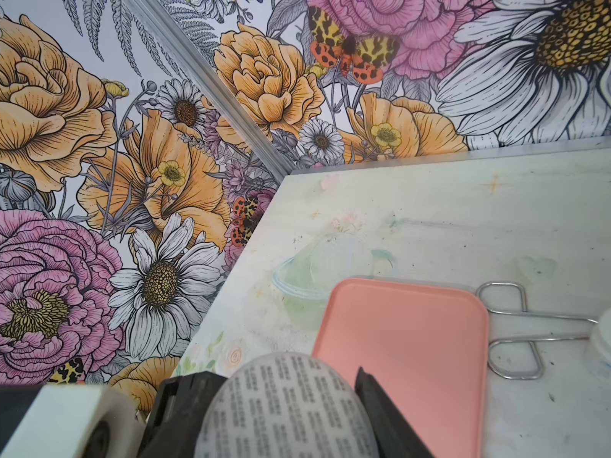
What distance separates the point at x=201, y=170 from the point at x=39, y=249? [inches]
14.2 inches.

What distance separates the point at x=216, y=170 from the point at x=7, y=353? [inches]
21.5 inches.

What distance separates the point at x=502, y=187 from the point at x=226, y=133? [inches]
24.5 inches.

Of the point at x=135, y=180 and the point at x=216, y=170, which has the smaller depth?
The point at x=135, y=180.

